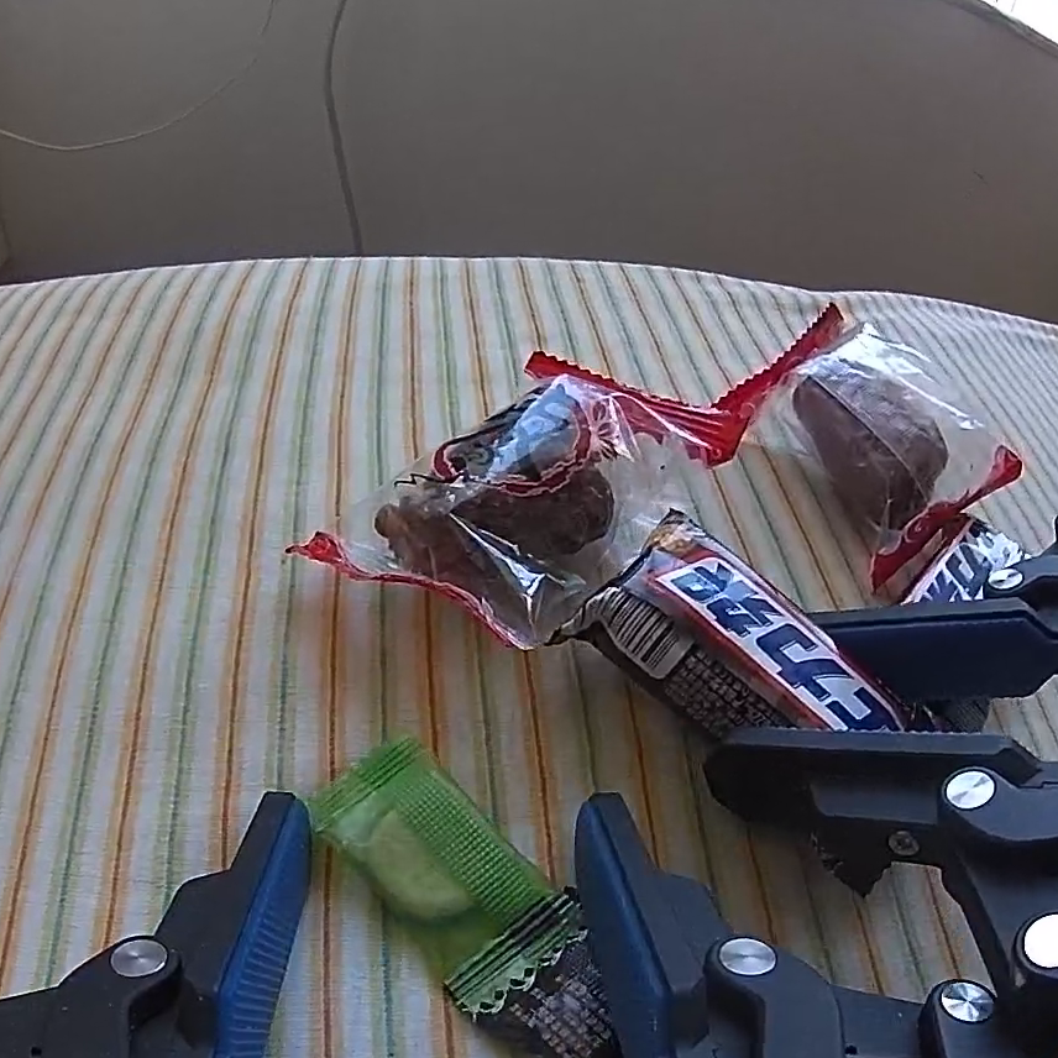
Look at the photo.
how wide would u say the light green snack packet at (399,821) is 0.021 m
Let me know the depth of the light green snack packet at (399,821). 0.120 m
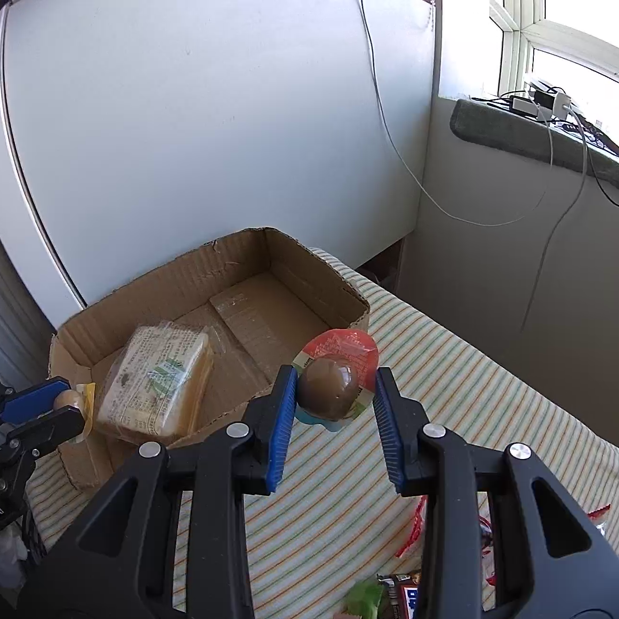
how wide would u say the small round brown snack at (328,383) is 0.023 m
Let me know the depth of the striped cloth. 0.154 m
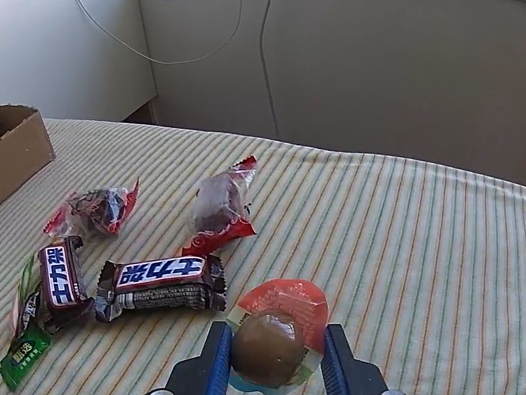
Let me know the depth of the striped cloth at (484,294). 0.193 m
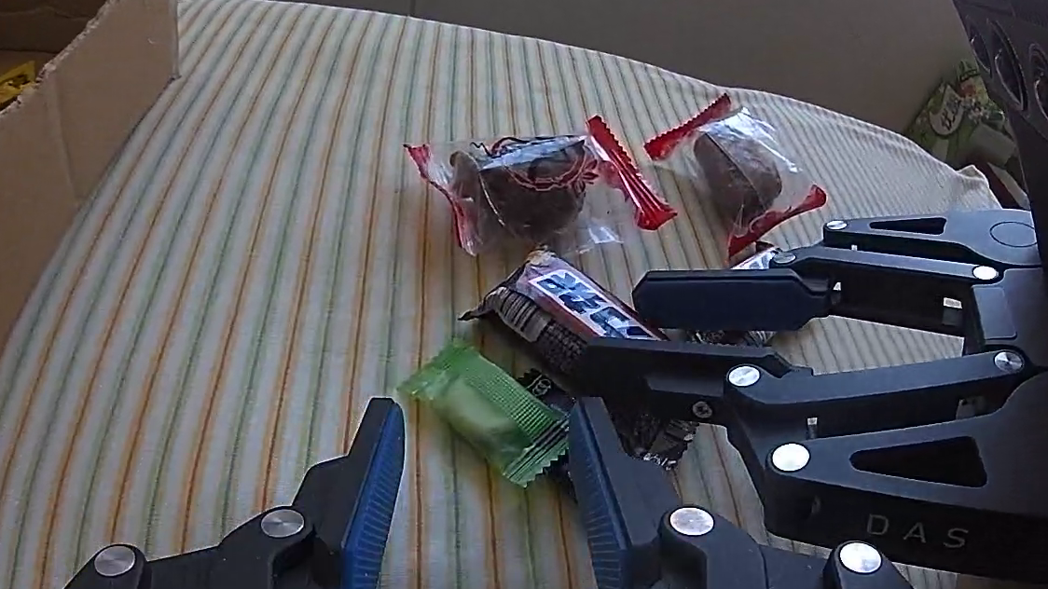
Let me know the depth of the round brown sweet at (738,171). 0.222 m
